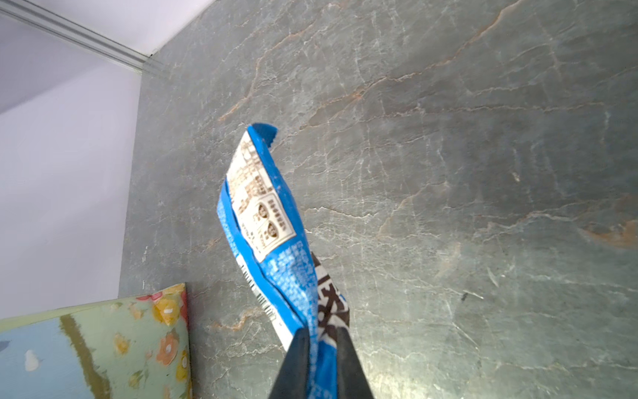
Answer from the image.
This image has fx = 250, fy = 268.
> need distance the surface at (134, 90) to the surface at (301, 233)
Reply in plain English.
A straight line from the surface at (134, 90) to the surface at (301, 233) would be 77.3 cm long.
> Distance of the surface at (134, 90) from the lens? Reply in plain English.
Along the camera's viewing axis, the surface at (134, 90) is 64.5 cm out.
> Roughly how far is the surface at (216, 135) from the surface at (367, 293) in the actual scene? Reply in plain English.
The distance of the surface at (216, 135) from the surface at (367, 293) is about 30.2 cm.
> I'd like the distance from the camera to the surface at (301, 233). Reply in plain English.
The distance from the camera to the surface at (301, 233) is 9.6 cm.
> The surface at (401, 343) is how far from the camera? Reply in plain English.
The surface at (401, 343) appears at a camera distance of 18.0 cm.
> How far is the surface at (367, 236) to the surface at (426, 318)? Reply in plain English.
The estimated distance from the surface at (426, 318) to the surface at (367, 236) is 6.7 cm.
